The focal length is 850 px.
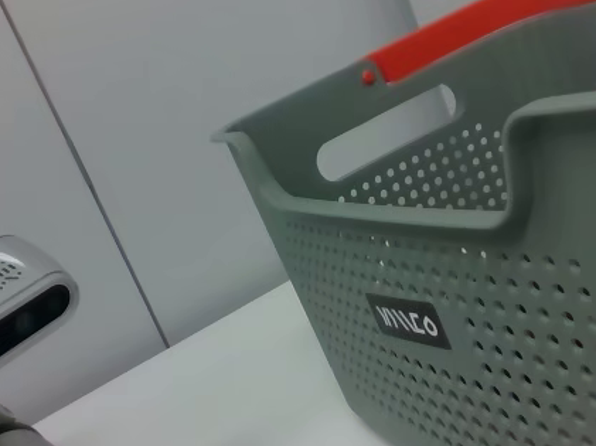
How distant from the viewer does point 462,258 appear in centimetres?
31.4

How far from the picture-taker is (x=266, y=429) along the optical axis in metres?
0.573

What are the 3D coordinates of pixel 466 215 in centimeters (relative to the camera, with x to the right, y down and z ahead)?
(5.8, -0.2, 30.0)

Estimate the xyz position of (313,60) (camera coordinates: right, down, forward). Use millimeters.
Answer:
(15, -163, 866)

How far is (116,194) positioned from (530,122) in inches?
24.22

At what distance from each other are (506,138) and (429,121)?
67.1cm

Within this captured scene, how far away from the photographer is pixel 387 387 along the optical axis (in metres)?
0.441

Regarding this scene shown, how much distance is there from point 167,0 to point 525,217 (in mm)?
602

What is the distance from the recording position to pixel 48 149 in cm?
78.3

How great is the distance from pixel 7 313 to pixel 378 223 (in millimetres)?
155

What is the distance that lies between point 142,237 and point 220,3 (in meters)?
0.237

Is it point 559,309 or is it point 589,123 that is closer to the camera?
point 589,123

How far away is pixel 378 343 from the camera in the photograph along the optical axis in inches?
16.61

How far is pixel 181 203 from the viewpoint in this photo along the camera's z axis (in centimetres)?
83.8

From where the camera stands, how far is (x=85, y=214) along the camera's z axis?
805 mm

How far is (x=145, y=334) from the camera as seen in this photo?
0.842 meters

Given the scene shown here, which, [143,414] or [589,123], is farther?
[143,414]

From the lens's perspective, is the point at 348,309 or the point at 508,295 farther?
the point at 348,309

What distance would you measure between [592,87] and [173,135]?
402mm

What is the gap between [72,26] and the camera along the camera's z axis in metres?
0.776

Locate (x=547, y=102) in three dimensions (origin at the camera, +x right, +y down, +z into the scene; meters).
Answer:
(0.068, -0.033, 0.243)

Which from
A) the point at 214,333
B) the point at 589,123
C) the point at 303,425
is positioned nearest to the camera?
the point at 589,123

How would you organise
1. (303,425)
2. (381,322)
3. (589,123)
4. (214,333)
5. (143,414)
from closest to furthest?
(589,123)
(381,322)
(303,425)
(143,414)
(214,333)
